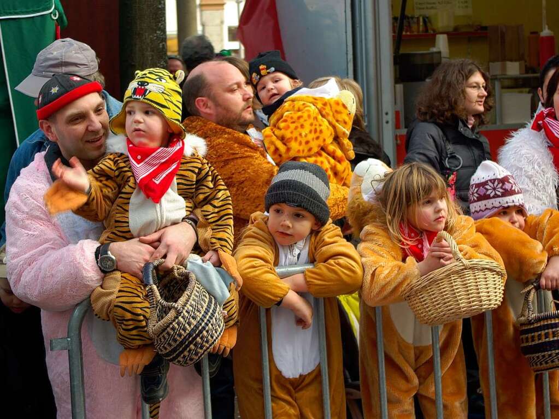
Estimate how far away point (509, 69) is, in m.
8.789
